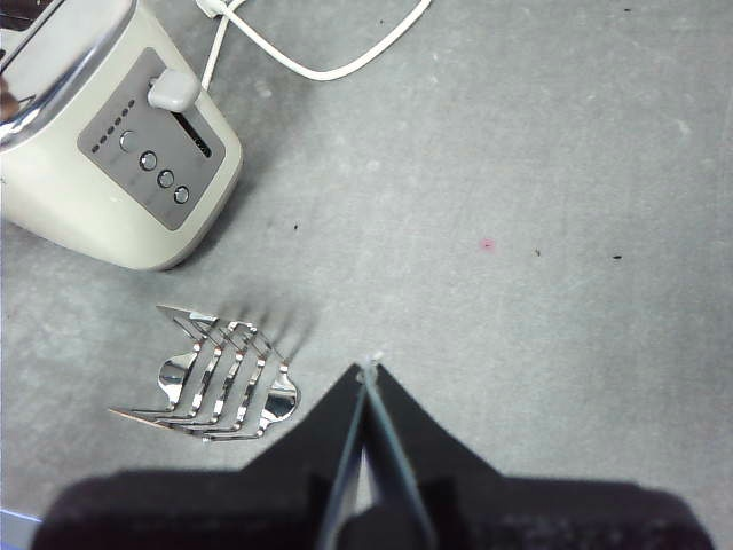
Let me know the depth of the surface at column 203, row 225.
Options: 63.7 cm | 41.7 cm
41.7 cm
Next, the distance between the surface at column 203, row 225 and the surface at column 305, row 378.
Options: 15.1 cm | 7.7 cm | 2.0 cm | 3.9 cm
15.1 cm
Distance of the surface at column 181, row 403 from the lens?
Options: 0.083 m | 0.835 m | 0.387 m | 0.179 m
0.387 m
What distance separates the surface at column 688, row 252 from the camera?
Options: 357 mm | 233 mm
357 mm
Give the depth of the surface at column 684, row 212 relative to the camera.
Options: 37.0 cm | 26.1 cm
37.0 cm
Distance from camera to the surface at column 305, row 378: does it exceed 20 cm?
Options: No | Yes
Yes
